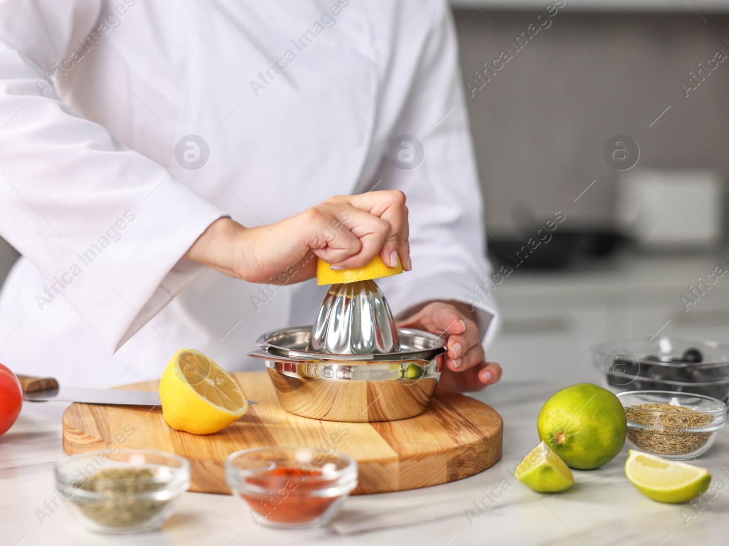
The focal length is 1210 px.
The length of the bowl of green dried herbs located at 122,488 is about 0.092 m.
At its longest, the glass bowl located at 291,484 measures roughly 0.093 m.
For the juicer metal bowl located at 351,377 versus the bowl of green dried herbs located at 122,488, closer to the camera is the bowl of green dried herbs.
